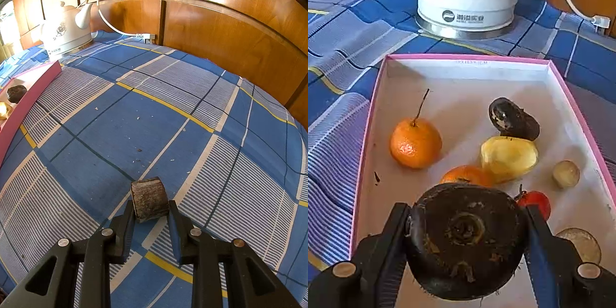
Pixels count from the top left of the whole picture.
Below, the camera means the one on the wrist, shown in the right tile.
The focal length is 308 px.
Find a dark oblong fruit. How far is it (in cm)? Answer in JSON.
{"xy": [513, 119], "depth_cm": 25.3}
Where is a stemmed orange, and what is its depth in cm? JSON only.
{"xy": [416, 143], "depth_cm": 22.9}
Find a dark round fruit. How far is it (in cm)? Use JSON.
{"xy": [466, 242], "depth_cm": 9.3}
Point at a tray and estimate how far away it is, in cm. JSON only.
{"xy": [582, 129], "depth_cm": 26.3}
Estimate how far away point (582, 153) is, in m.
0.263
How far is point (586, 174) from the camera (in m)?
0.253
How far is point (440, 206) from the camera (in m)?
0.101
